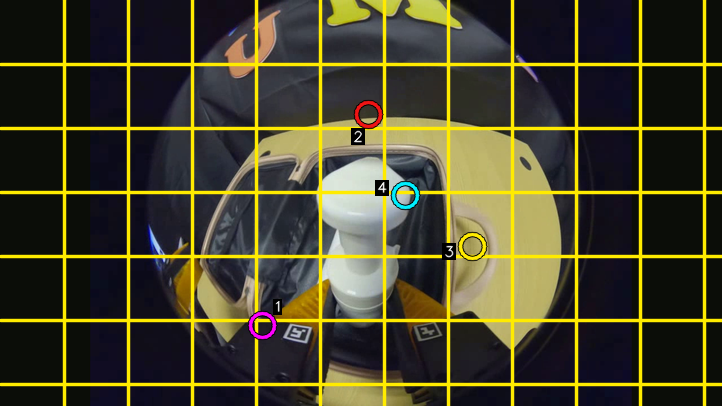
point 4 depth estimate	6.9 cm
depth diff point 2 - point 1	47.0 cm
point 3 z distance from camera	26.6 cm
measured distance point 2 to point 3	55.5 cm
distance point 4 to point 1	9.7 cm
